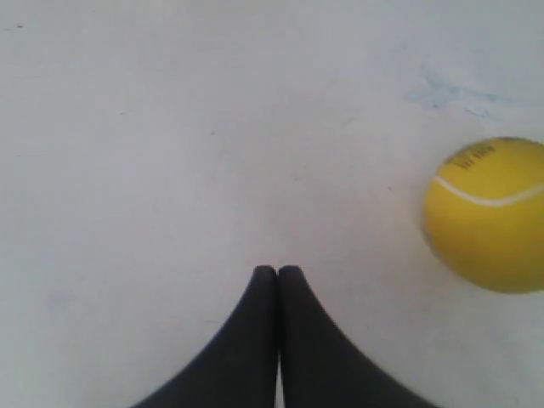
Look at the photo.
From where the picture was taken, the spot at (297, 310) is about 9.0 centimeters away.
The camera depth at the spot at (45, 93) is 17.6 centimeters.
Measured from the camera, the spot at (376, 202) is 18.7 centimeters away.
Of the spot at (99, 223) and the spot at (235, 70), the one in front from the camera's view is the spot at (99, 223).
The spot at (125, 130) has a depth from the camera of 17.7 centimeters.
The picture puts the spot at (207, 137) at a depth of 18.3 centimeters.
